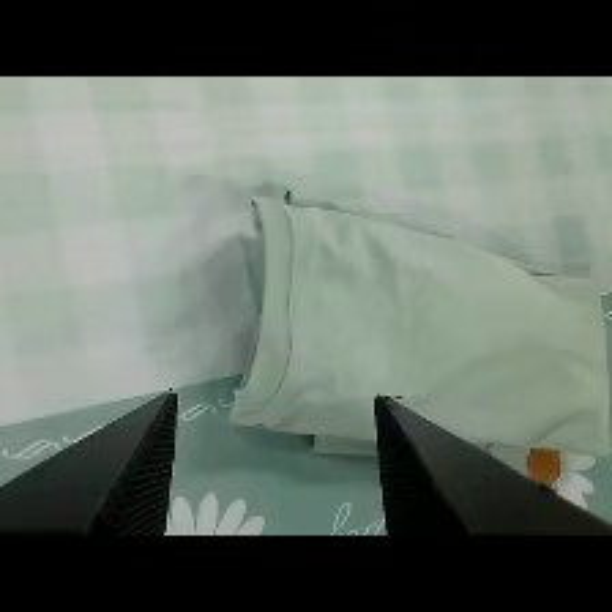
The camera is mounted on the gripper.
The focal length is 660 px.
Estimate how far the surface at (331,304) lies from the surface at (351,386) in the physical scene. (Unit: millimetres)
63 mm
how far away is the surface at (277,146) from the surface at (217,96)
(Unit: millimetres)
56 mm
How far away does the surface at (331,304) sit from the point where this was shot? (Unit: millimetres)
491 mm
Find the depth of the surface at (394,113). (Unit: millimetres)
538 mm
